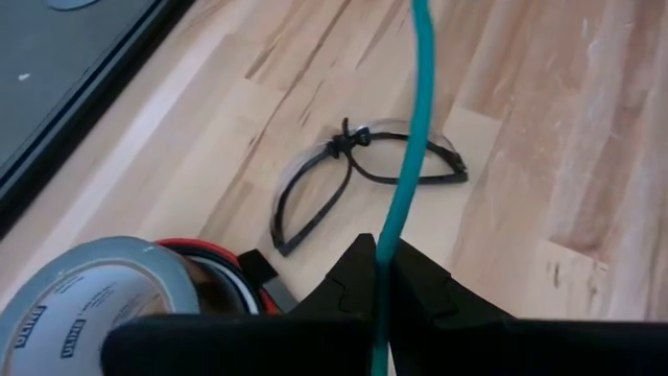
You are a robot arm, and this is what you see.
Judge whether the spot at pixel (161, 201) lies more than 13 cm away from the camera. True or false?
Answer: true
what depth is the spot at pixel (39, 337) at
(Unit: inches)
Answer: ~6.5 in
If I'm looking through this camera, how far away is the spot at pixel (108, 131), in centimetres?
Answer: ~28.7 cm
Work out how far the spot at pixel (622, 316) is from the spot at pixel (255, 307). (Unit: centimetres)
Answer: ~22.8 cm
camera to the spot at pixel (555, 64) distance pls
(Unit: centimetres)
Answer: ~27.6 cm
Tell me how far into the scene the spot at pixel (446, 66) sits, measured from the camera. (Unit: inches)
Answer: ~11.2 in
